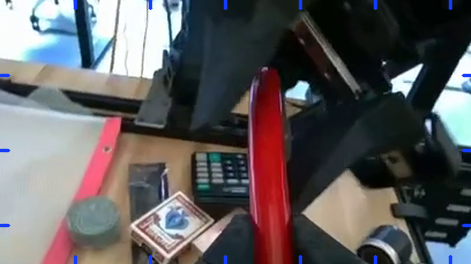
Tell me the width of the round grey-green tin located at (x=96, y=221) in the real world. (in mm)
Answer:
65 millimeters
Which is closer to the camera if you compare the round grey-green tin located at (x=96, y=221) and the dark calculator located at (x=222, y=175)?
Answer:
the round grey-green tin
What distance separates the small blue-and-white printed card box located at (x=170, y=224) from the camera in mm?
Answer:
491 millimeters
